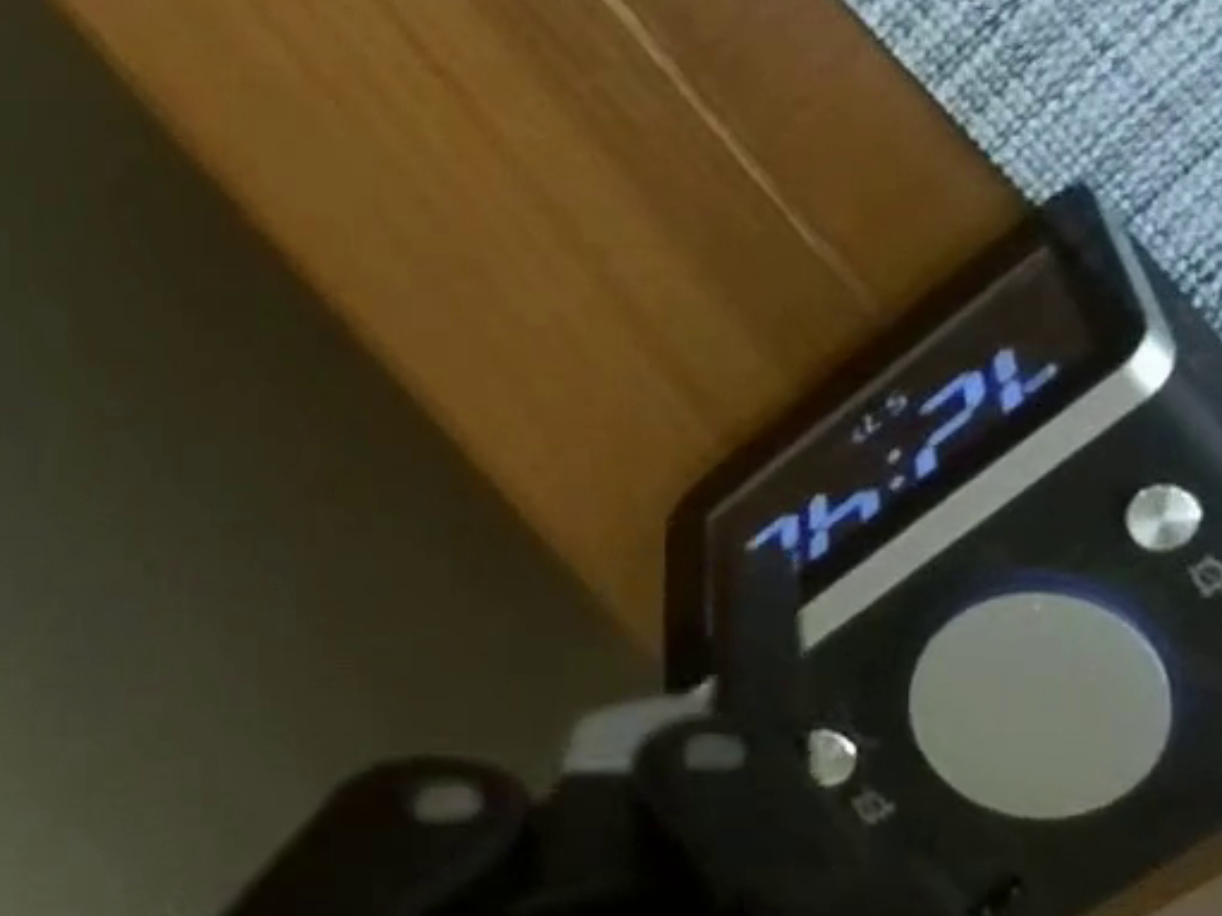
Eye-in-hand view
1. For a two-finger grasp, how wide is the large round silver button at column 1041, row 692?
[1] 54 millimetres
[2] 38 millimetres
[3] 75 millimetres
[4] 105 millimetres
[2]
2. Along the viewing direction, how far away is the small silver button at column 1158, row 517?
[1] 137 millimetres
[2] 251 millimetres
[2]
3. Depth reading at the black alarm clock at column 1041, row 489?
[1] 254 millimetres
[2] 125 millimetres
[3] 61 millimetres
[1]
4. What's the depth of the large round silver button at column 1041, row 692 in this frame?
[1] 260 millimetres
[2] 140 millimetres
[1]
